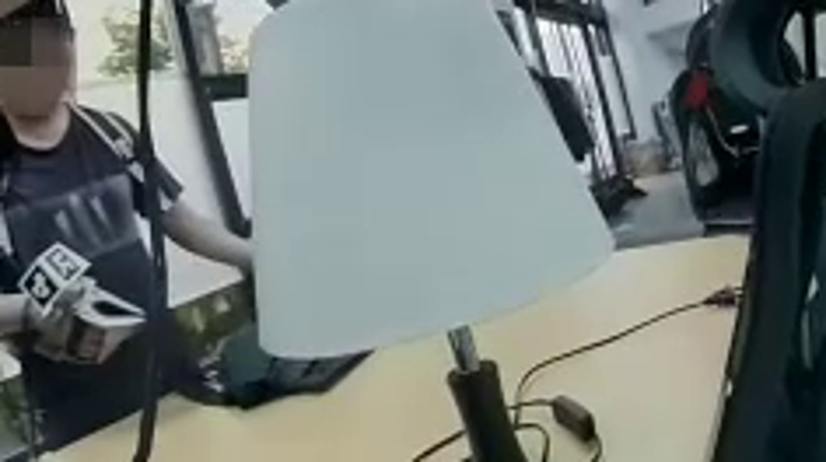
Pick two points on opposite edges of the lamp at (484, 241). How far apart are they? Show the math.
Real size ≈ 17.1 cm
Endpoints: (258, 247), (608, 238)
Size in the image = sqrt((608 - 258)^2 + (247 - 238)^2) = 350 px
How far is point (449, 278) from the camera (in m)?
0.22
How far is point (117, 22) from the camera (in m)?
2.31
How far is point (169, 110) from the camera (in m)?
2.51
